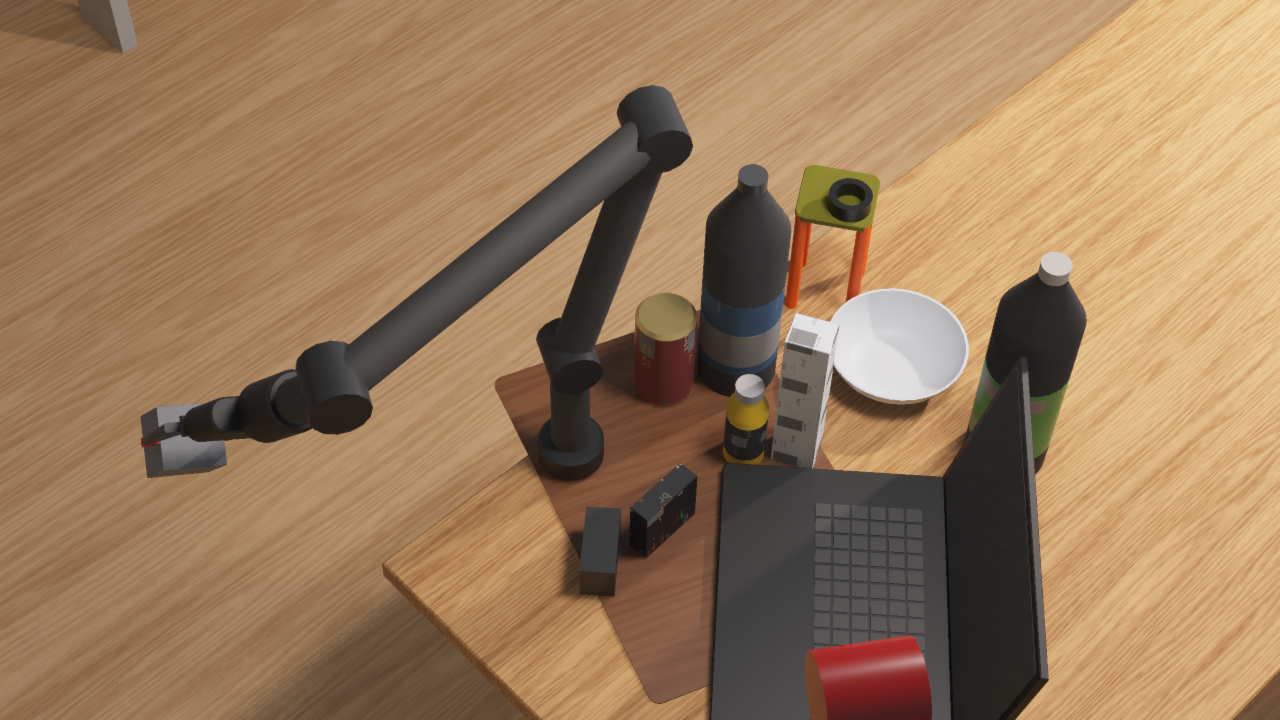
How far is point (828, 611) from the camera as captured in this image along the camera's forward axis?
2003mm

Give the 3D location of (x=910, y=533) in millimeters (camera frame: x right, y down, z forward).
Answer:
(282, 181, 2061)

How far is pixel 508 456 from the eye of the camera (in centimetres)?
289.2

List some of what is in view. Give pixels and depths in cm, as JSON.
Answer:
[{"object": "bottle", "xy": [743, 284], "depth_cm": 202.7}, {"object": "box", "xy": [663, 510], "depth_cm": 201.2}]

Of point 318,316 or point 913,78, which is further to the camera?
point 913,78

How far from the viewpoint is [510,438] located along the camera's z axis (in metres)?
2.91

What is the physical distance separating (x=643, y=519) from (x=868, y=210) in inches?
16.70

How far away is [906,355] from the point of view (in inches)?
87.32

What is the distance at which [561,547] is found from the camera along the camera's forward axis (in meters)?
2.06

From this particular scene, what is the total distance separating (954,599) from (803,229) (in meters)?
0.44

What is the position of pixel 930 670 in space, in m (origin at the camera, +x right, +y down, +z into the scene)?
(0.288, 0.308, 1.964)

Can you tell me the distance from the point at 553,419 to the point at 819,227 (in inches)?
47.63

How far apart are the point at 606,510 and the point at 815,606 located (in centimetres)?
23.4

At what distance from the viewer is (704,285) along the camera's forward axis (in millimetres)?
2077

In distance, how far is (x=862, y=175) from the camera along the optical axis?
217.5 centimetres

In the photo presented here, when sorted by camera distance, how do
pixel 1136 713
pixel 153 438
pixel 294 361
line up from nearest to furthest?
pixel 153 438 → pixel 1136 713 → pixel 294 361

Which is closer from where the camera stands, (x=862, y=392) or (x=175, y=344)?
(x=862, y=392)

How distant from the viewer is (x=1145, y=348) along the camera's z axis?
7.332 ft
